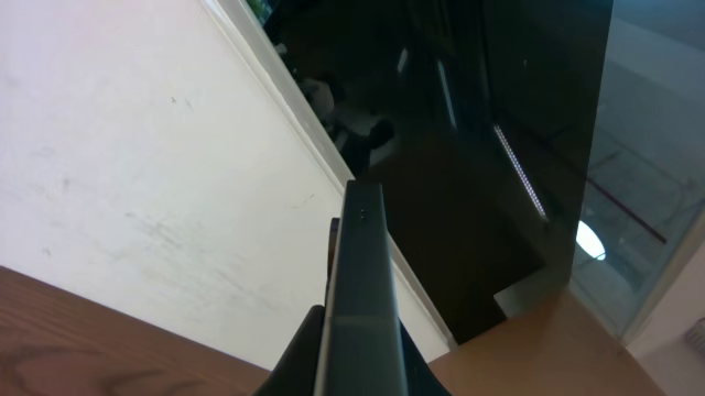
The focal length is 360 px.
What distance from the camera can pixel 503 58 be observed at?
0.52 m

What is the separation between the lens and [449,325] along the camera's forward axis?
105.0 cm

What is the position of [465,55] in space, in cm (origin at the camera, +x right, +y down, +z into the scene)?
(15.4, -19.9, 49.7)

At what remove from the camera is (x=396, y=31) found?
443 mm

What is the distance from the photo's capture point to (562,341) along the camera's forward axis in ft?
3.27

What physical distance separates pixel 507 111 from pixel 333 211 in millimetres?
333

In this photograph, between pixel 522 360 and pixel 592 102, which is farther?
pixel 522 360

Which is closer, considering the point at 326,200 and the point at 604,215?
the point at 326,200

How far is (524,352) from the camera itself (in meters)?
1.02

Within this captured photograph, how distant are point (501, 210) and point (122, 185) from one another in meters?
0.69

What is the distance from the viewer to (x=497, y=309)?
1.10 metres

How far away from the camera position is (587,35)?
544 mm

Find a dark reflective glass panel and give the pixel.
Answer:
(496, 111)

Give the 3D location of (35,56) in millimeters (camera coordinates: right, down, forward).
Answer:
(-251, -112, 279)

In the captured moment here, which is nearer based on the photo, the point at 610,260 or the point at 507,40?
the point at 507,40

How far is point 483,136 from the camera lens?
1.988ft

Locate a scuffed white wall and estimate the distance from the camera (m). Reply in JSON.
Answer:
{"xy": [133, 187], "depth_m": 0.383}

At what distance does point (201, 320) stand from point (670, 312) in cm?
251.6

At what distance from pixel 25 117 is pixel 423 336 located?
944mm
